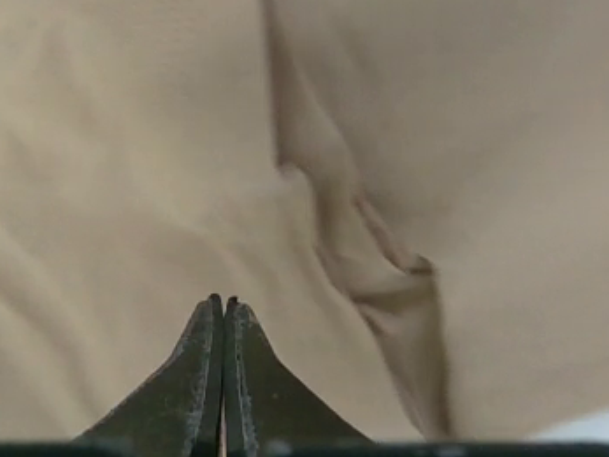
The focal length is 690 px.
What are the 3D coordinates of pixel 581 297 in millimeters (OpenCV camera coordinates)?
(106, 27, 276)

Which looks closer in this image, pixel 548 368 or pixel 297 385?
pixel 297 385

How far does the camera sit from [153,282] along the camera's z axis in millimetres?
225

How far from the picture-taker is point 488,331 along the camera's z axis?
26.9 cm

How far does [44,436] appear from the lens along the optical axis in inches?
9.08

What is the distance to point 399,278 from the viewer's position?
247 millimetres

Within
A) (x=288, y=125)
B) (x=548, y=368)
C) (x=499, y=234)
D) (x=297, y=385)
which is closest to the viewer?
(x=297, y=385)

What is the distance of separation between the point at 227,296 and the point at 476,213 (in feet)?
0.304

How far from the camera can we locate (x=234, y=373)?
0.338 ft

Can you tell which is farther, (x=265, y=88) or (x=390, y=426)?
(x=390, y=426)

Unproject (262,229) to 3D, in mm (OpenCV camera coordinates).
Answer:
(-14, 0, 229)

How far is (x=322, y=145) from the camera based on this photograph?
0.224 meters

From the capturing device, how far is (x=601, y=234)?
0.877ft

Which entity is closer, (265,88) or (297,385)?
(297,385)

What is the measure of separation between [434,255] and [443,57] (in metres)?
0.070

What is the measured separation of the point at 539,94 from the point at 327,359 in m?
0.118

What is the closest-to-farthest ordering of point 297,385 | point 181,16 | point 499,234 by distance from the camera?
point 297,385 < point 181,16 < point 499,234

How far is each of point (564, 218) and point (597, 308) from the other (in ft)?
0.145

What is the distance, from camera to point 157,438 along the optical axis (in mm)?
78

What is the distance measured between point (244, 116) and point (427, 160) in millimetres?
66

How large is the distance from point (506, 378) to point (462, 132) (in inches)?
4.11

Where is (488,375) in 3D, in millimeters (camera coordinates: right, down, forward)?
(71, 57, 277)

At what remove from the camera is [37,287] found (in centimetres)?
21.4
